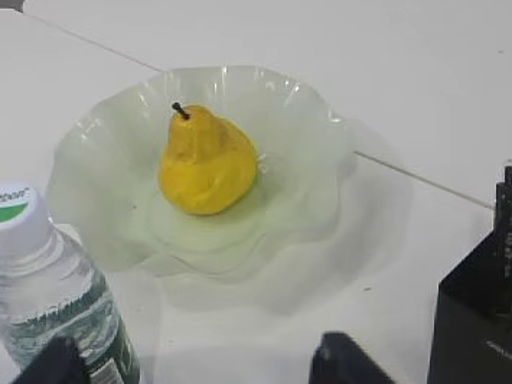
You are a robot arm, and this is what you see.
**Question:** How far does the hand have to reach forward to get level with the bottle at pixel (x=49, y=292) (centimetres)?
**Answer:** 18.9 centimetres forward.

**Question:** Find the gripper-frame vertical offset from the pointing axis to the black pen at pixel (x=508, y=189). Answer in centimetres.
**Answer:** In the gripper frame, the vertical correction needed to align with the black pen at pixel (x=508, y=189) is 6.0 centimetres down.

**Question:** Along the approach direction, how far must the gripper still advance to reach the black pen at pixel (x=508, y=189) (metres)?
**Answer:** Estimated 0.209 metres.

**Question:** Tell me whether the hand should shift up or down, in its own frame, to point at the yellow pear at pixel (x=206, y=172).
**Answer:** For pointing at the yellow pear at pixel (x=206, y=172), the required vertical shift in the gripper frame is down.

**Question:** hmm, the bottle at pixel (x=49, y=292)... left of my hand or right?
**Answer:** Going by the photo, left.

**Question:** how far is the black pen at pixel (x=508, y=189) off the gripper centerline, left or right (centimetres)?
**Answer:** Roughly 15.5 centimetres to the right for the black pen at pixel (x=508, y=189).

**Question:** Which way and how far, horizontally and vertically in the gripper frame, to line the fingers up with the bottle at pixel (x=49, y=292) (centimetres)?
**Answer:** To center the bottle at pixel (x=49, y=292) on the tool axis, the gripper moves 6.4 centimetres to the left and 10.1 centimetres down.

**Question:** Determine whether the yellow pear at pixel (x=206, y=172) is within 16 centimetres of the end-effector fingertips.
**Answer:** nope

